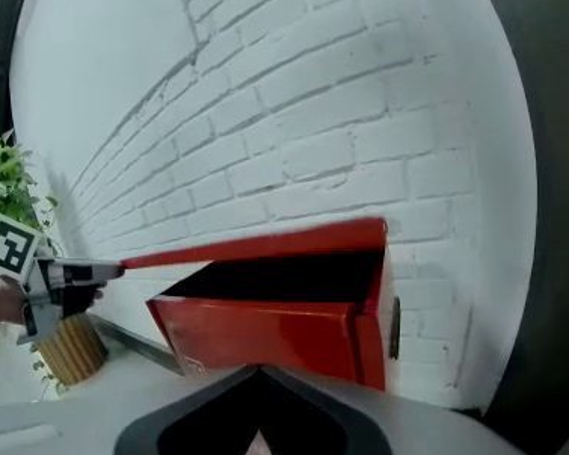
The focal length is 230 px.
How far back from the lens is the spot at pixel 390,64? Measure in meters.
I'd say 0.272 m.

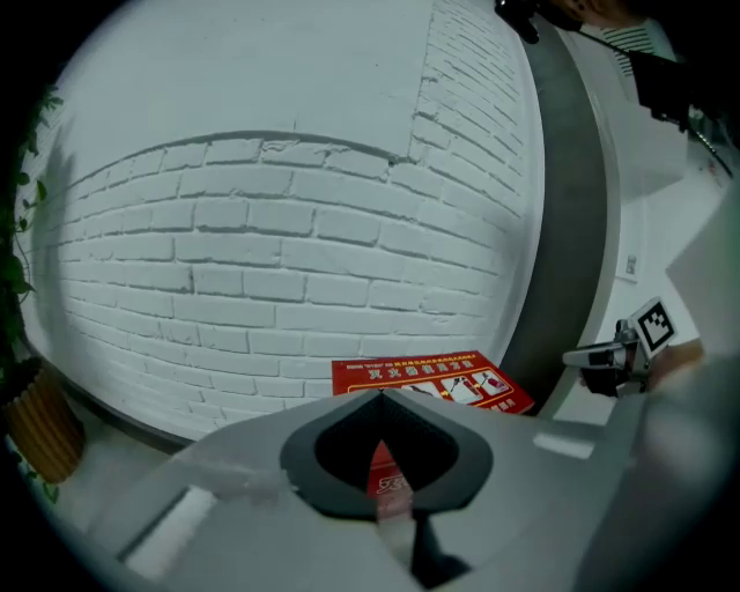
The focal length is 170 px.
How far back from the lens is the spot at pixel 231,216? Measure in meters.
I'd say 0.247 m.

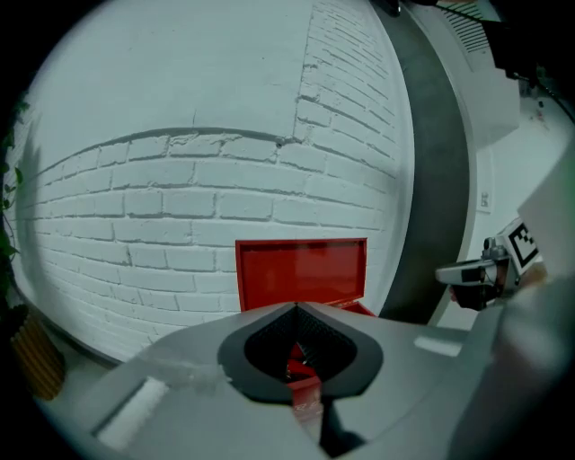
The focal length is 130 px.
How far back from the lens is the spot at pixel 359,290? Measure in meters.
I'd say 0.385 m.

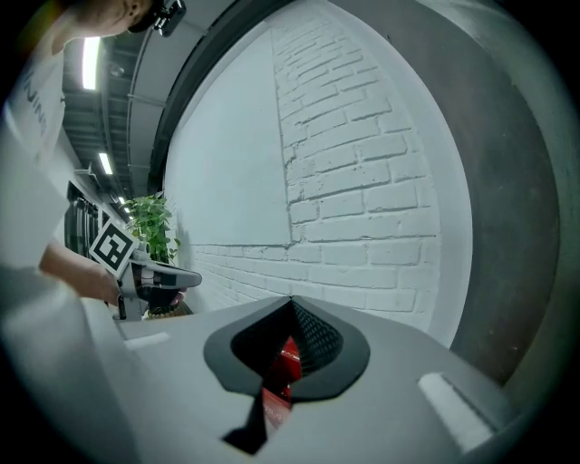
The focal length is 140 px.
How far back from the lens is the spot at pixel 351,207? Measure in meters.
I'd say 0.321 m.

